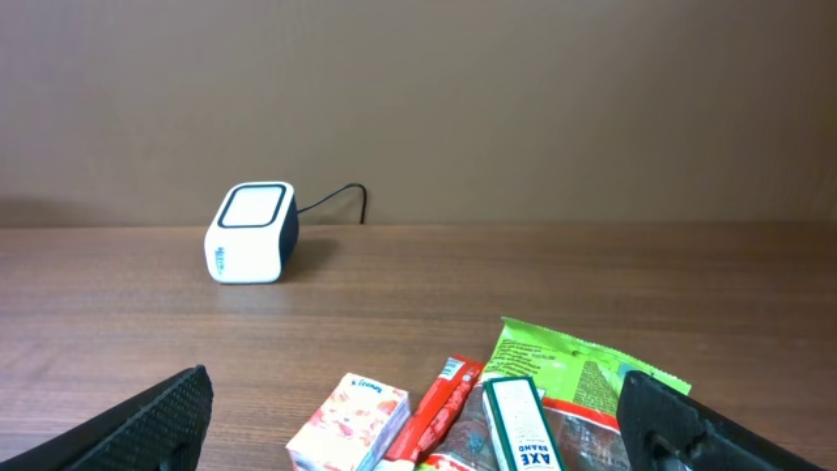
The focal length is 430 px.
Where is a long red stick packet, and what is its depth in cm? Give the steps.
Location: (420, 437)
Opposite edges: (417, 409), (448, 430)
Apparent size = √((448 − 417)² + (430 − 409)²) = 37 px
Real size ≈ 2.5 cm
Distance from the camera = focal length × real size ÷ apparent size = 430 × 2.5 ÷ 37 = 29.1 cm
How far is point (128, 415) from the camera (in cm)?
7.0
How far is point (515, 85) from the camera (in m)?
0.544
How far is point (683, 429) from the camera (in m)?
0.072
